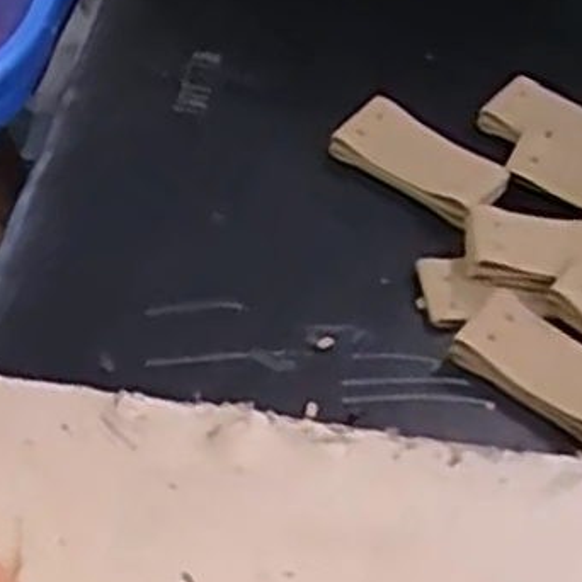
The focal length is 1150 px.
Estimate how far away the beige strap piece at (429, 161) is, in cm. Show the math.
Edges: (346, 119), (492, 203)
Real size ≈ 6.3 cm
Apparent size = sqrt((492 - 346)^2 + (203 - 119)^2) = 168 px
Distance from the camera = focal length * real size / apparent size = 1150 * 6.3 / 168 = 43.1 cm
